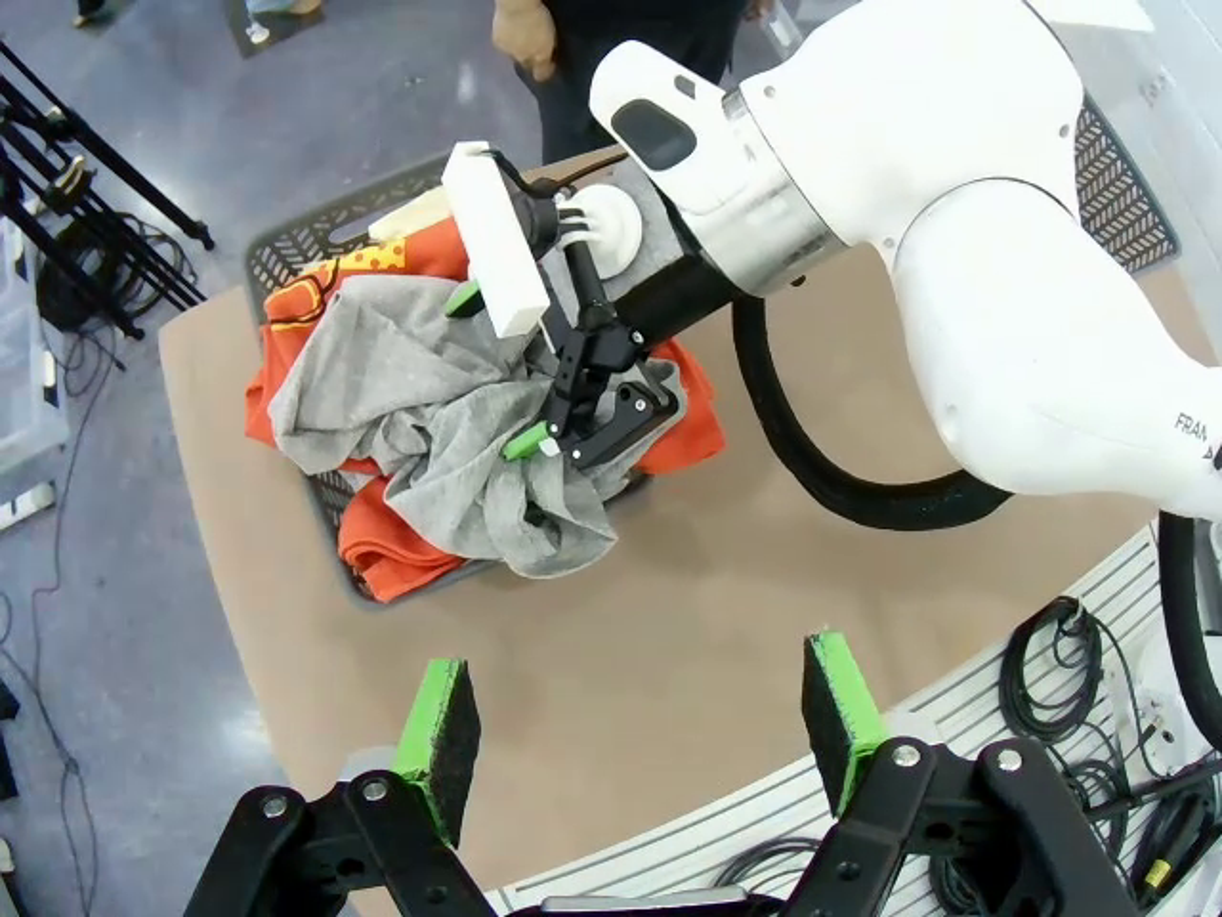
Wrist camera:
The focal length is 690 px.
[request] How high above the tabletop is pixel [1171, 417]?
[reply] About 40.3 cm
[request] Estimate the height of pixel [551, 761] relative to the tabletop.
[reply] About 0.0 cm
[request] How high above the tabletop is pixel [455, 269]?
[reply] About 16.4 cm
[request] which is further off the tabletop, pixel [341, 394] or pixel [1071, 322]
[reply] Pixel [1071, 322]
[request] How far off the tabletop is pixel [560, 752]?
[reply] About 0.0 cm
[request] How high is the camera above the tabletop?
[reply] About 56.8 cm
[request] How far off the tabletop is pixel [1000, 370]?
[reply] About 38.3 cm
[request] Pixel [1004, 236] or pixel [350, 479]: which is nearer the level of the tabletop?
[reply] Pixel [350, 479]
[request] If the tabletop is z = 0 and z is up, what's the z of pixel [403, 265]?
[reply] About 17.1 cm
